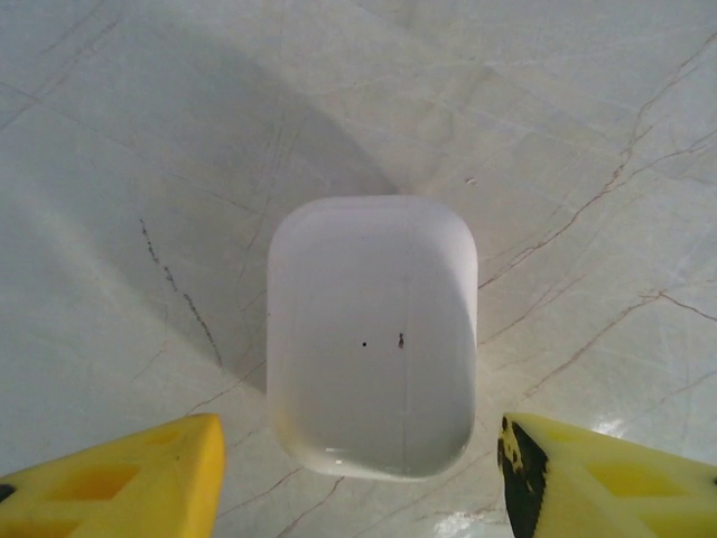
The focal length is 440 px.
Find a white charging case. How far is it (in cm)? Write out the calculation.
Position in the image: (373, 337)
Edges: (368, 476), (373, 196)
Apparent size = sqrt((373 - 368)**2 + (476 - 196)**2) = 280 px
True size ~ 4.8 cm
Distance = focal length * true size / apparent size = 440 * 4.8 / 280 = 7.5 cm
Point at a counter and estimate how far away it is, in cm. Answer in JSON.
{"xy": [111, 168], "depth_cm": 11.2}
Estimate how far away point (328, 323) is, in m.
0.074
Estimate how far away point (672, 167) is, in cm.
9.9
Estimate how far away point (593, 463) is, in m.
0.069
